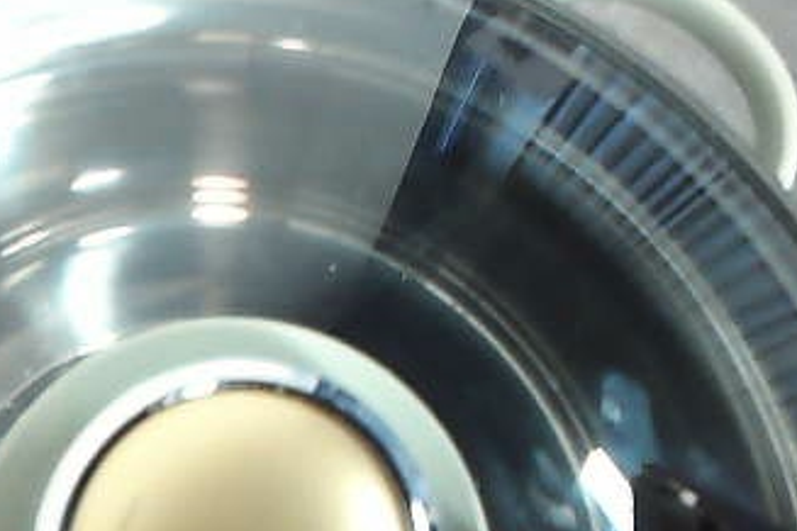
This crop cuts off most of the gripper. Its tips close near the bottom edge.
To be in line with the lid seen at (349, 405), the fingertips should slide 0.010 metres to the right.
